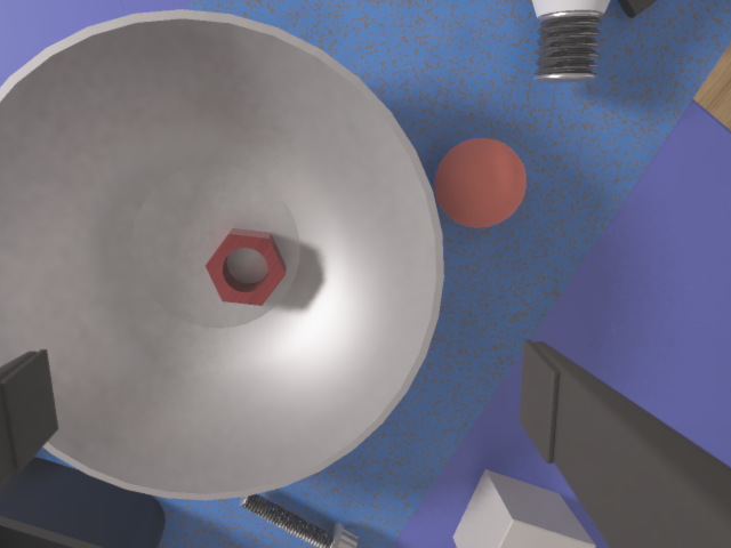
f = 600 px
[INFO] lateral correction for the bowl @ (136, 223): left
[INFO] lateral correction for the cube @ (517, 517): right
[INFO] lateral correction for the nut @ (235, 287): left
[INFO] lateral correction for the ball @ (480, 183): right
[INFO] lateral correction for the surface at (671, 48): right
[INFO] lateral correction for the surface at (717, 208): right
